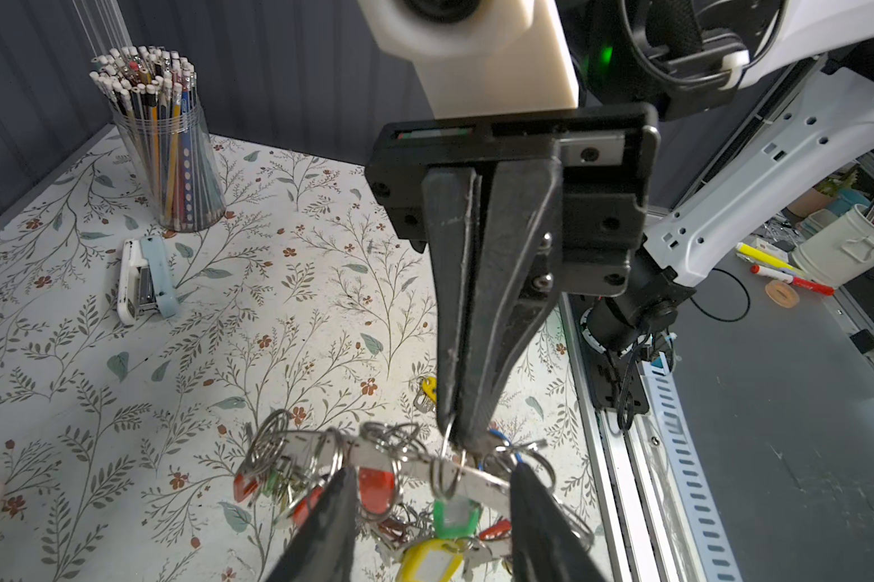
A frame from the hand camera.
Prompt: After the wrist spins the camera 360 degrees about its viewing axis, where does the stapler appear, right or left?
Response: left

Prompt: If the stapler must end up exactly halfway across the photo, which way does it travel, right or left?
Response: right

